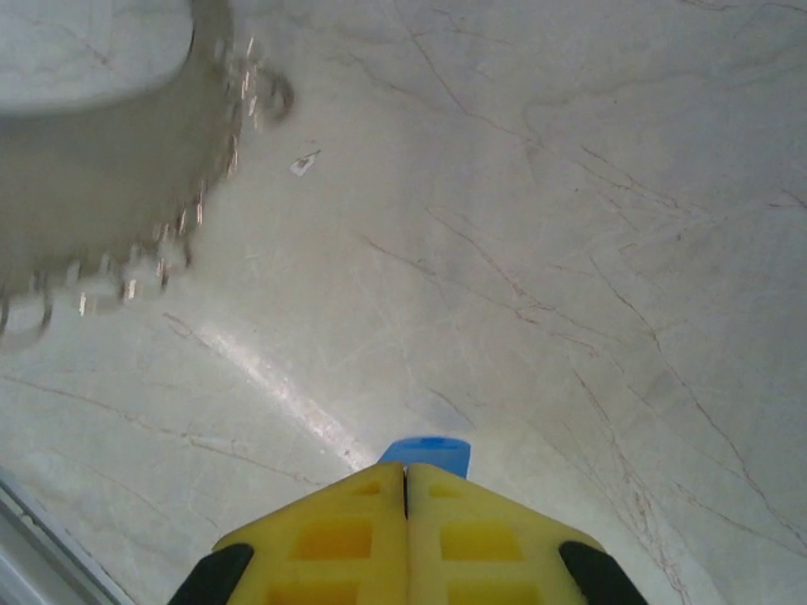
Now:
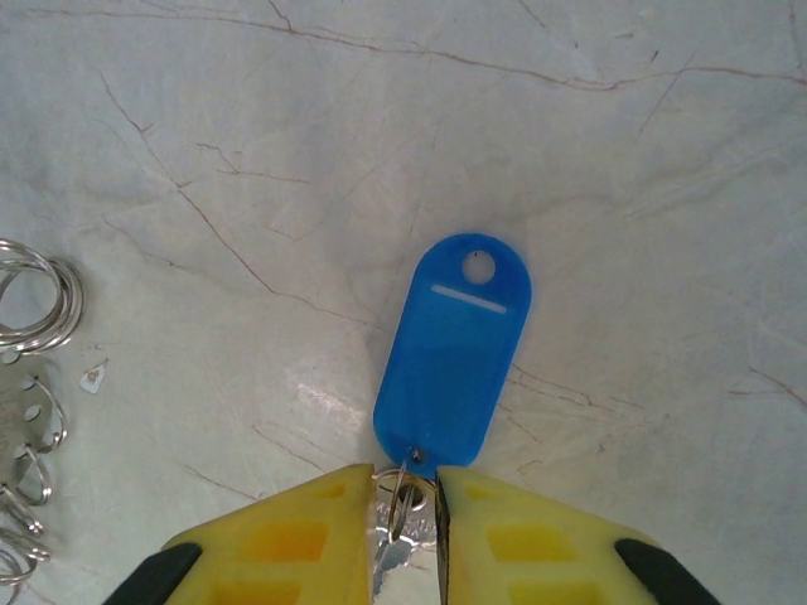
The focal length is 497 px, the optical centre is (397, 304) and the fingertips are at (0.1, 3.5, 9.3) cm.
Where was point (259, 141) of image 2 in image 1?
[480, 13]
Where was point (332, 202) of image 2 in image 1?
[523, 58]
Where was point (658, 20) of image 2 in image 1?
out of view
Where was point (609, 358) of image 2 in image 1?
[693, 176]
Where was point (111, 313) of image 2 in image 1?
[333, 117]
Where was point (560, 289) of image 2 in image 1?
[668, 129]
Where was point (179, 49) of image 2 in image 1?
out of view
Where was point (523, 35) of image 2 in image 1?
out of view
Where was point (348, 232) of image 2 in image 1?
[531, 78]
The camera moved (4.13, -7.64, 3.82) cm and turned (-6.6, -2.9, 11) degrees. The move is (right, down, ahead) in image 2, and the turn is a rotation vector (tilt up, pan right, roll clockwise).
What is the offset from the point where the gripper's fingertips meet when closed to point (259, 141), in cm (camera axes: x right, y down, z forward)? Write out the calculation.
Same point in image 1: (480, 13)
Lens distortion: small
With the camera's turn undone = (480, 13) rotated by (6.6, 2.9, -11) degrees = (446, -87)
Disparity in y = -87 - 141 = -228 px
Pixels from centre = -87 - 304 = -391 px
Depth = (focal length * move down - pixels from centre * move ahead) / disparity = (497 * (-7.64) - (-391) * 3.82) / (-228) = (-3797.08 - (-1493.62)) / (-228) = -2303.46 / (-228) = 10.1 cm
Right of the camera = (x - centre x) * depth / focal length = (259 - 397) * 10.1 / 497 = -2.8 cm
Down from the camera = (y - centre y) * depth / focal length = (141 - 304) * 10.1 / 497 = -3.3 cm
From the fingertips = (right, down, depth) - fingertips = (-2.8, -3.3, 10.1) - (0.1, 3.5, 9.3) = (-2.9, -6.8, 0.8) cm
Between the fingers? no
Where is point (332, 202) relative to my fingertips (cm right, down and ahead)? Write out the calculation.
Same point in image 1: (523, 58)
Lens distortion: small
With the camera's turn undone = (523, 58) rotated by (6.6, 2.9, -11) degrees = (500, -46)
Disparity in y = -46 - 202 = -248 px
Pixels from centre = -46 - 304 = -350 px
Depth = (focal length * move down - pixels from centre * move ahead) / disparity = (497 * (-7.64) - (-350) * 3.82) / (-248) = (-3797.08 - (-1337)) / (-248) = -2460.08 / (-248) = 9.9 cm
Right of the camera = (x - centre x) * depth / focal length = (332 - 397) * 9.9 / 497 = -1.3 cm
Down from the camera = (y - centre y) * depth / focal length = (202 - 304) * 9.9 / 497 = -2.0 cm
From the fingertips = (right, down, depth) - fingertips = (-1.3, -2.0, 9.9) - (0.1, 3.5, 9.3) = (-1.4, -5.5, 0.6) cm
Between the fingers? no
